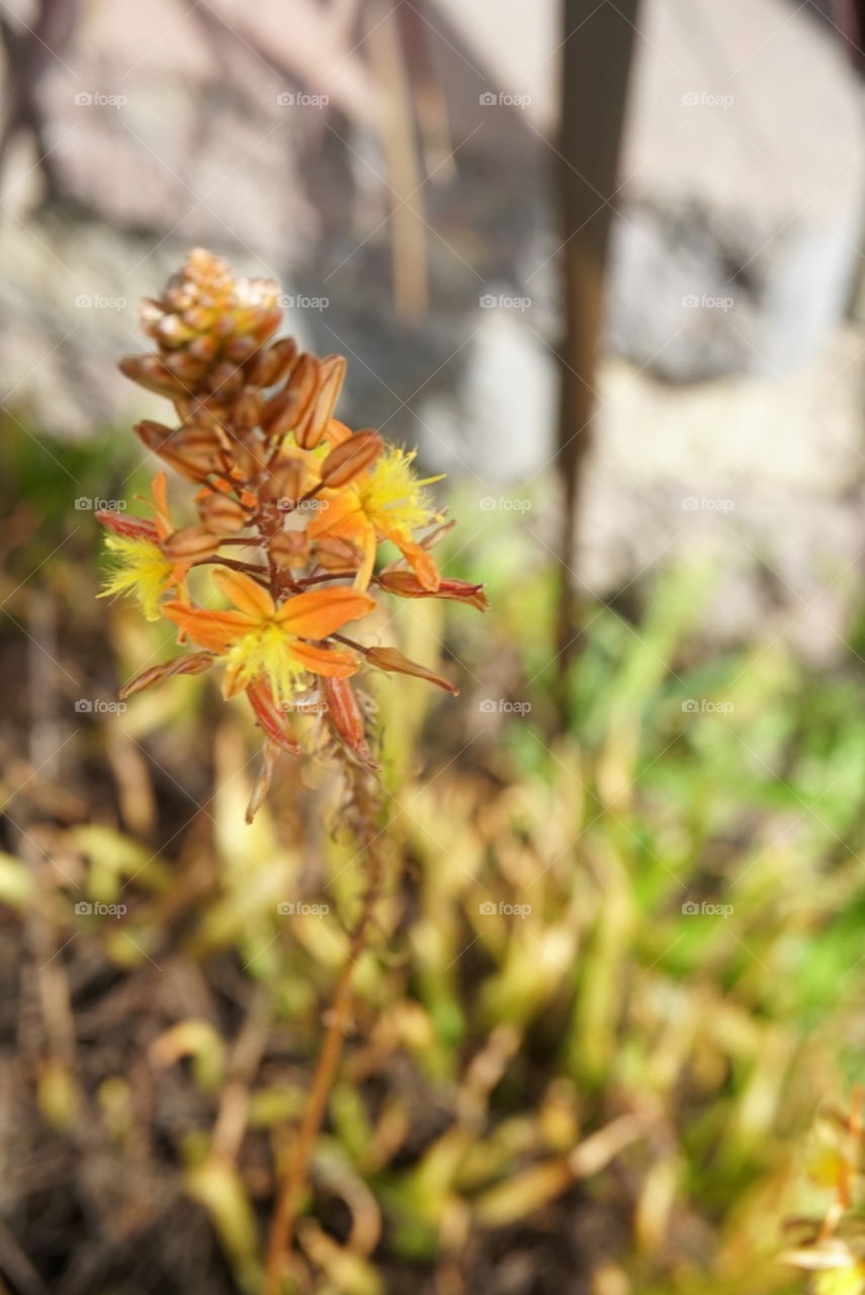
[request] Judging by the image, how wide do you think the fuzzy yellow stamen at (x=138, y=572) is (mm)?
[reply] 9 mm.
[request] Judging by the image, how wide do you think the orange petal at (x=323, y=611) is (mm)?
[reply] 5 mm.
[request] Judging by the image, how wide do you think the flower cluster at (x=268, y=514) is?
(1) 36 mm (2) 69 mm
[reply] (1)
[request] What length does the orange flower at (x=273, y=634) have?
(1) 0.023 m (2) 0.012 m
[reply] (1)
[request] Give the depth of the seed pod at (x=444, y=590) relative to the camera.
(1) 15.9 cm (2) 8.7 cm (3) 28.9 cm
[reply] (1)
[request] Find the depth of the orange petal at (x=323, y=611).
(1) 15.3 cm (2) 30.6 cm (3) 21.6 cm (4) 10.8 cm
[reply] (1)
